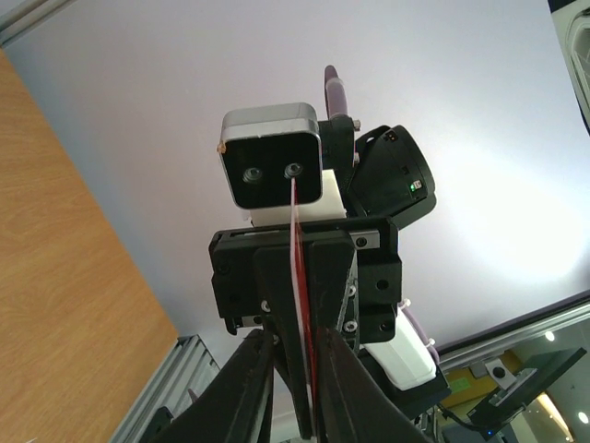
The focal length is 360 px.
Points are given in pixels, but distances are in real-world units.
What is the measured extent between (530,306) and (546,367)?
0.12 metres

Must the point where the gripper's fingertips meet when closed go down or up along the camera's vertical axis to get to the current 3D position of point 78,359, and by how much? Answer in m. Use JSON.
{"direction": "down", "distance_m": 0.174}

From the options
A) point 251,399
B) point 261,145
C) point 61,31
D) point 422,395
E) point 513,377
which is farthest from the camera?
point 513,377

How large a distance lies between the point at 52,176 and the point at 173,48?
0.33m

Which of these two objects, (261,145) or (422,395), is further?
(422,395)

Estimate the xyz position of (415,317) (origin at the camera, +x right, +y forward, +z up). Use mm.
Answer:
(270, 787, -217)

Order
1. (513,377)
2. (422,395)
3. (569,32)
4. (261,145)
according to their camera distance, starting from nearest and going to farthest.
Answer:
(261,145) < (422,395) < (569,32) < (513,377)

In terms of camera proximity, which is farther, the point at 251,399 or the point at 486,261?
the point at 486,261

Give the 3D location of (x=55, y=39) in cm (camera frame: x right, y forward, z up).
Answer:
(-46.0, 69.7, 35.0)

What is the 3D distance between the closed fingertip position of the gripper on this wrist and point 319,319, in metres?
0.05

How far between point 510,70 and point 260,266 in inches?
27.90

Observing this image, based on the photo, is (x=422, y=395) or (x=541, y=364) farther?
(x=541, y=364)

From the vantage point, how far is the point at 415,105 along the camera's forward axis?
682 mm

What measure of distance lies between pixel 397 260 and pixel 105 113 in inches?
28.37

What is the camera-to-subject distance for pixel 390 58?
0.66 meters

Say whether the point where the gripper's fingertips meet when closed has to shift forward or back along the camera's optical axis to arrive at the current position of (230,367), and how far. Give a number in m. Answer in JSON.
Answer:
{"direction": "back", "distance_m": 0.026}

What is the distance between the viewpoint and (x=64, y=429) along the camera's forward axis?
46.3 cm

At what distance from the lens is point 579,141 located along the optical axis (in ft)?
2.23

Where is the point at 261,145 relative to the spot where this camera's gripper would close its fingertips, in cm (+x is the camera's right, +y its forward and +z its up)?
(-1.3, 5.4, 6.4)

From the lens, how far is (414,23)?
0.65 metres

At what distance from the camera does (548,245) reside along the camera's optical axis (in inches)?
28.69

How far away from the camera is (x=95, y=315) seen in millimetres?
594

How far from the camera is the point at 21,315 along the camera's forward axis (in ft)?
1.57

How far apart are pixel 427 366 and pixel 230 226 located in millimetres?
473

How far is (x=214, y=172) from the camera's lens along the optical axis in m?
0.73

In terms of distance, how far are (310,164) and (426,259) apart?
0.67 meters

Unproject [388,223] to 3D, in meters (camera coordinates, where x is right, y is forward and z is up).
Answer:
(0.051, 0.192, -0.003)
